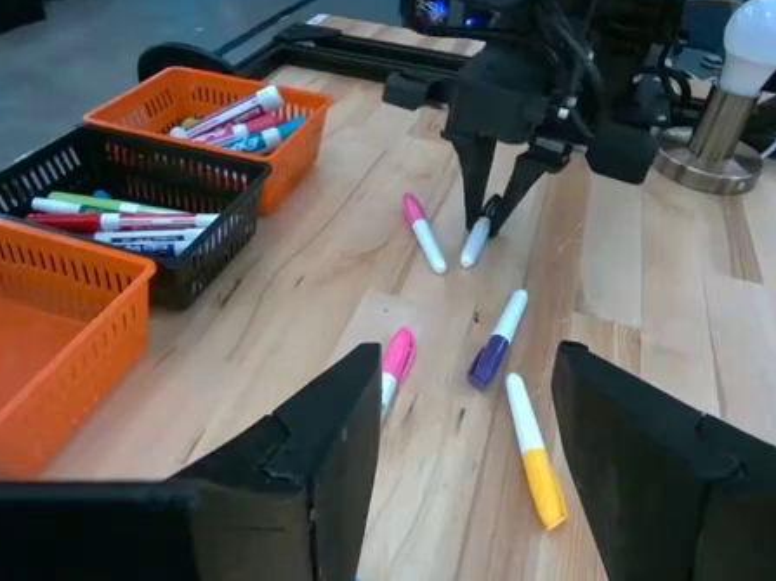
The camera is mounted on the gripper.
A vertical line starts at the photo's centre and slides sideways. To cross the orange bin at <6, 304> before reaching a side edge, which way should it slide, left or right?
left
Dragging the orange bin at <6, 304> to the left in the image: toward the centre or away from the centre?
away from the centre
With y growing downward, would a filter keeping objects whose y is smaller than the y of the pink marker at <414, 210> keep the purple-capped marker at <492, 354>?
no
